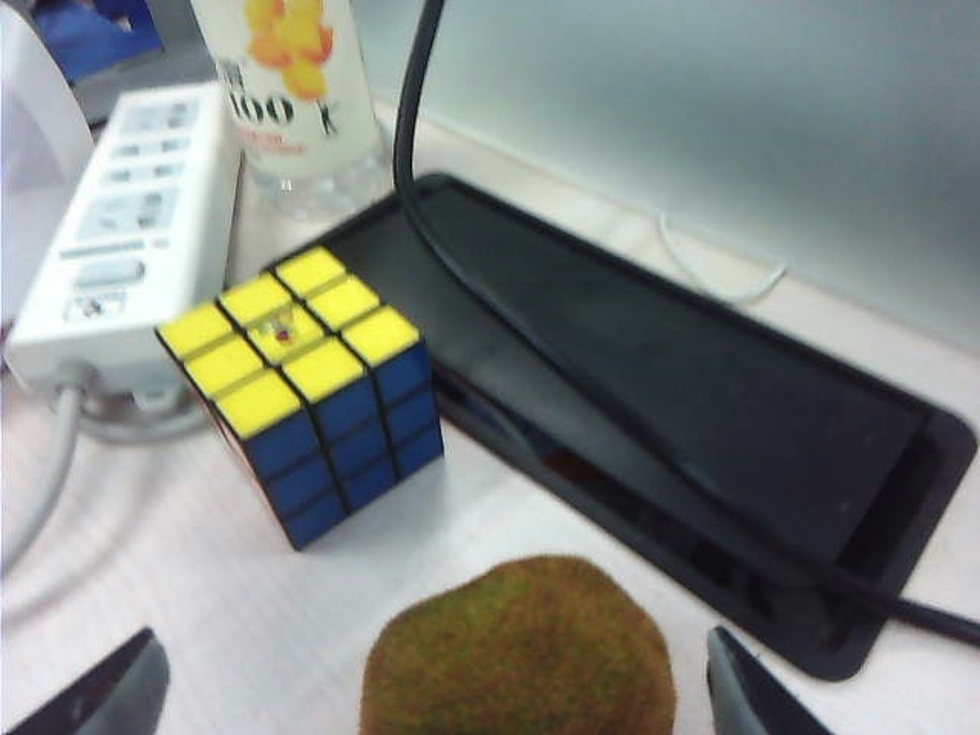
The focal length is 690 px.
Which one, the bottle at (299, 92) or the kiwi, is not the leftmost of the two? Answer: the kiwi
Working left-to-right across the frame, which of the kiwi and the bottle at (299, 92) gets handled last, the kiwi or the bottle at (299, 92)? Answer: the kiwi
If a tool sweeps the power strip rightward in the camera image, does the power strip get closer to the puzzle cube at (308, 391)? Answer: yes
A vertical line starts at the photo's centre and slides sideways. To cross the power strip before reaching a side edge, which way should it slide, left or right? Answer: left
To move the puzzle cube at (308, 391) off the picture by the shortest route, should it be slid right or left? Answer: left
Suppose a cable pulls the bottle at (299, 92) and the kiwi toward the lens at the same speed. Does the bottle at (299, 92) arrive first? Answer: no
